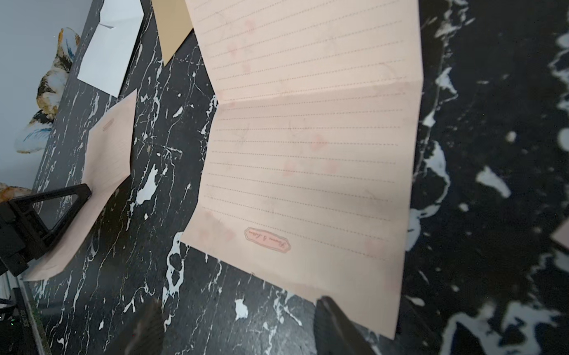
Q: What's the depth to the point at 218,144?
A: 8.0 inches.
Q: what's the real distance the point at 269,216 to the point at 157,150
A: 5.9 inches.
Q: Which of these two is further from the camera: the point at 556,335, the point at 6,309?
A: The point at 6,309.
